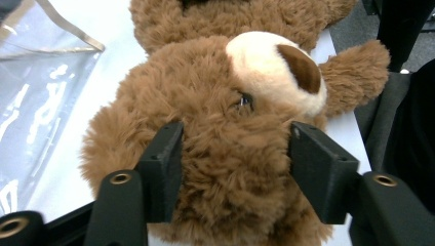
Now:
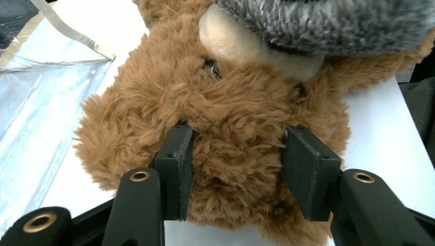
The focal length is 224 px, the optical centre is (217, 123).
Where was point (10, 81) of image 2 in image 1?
out of view
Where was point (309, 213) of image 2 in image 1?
on the gripper
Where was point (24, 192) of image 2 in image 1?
[20, 169]
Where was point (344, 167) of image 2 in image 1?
hidden
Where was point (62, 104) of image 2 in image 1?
[54, 90]
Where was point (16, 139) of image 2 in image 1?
[10, 123]
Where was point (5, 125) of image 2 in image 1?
out of view
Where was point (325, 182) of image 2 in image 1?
on the gripper
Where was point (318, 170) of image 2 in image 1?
on the gripper
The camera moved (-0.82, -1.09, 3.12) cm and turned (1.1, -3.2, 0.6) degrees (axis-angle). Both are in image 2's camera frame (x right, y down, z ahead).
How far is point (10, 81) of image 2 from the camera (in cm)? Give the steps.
Match in image 1: out of view, so can't triangulate
Depth by eye ≈ 32.0 cm
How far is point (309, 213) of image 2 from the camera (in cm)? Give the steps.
Match in image 1: it moves with the camera, so can't triangulate
Depth by eye ≈ 7.2 cm
